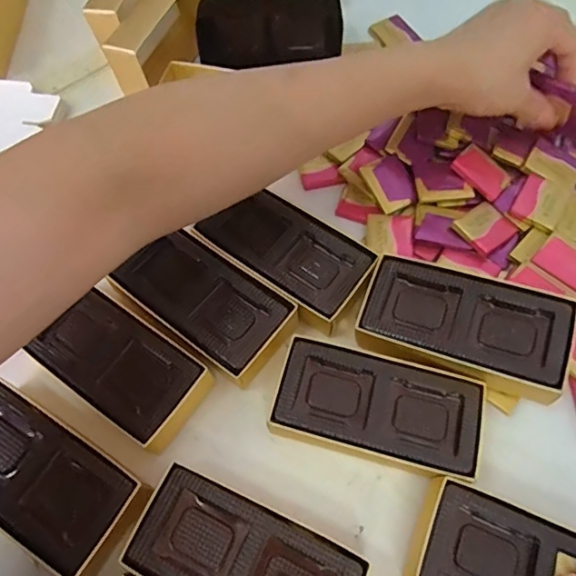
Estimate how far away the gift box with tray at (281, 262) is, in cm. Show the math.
Edges: (193, 226), (331, 328)
True span ≈ 11.4 cm
Span in pixels = sqrt((331 - 193)^2 + (328 - 226)^2) = 172 px
Focal length ≈ 510 px
Distance = focal length * true span / span in pixels = 510 * 11.4 / 172 = 33.8 cm
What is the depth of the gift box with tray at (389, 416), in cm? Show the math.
Edges: (279, 382), (480, 433)
True span ≈ 12.1 cm
Span in pixels = sqrt((480 - 279)^2 + (433 - 382)^2) = 207 px
Distance = focal length * true span / span in pixels = 510 * 12.1 / 207 = 29.8 cm
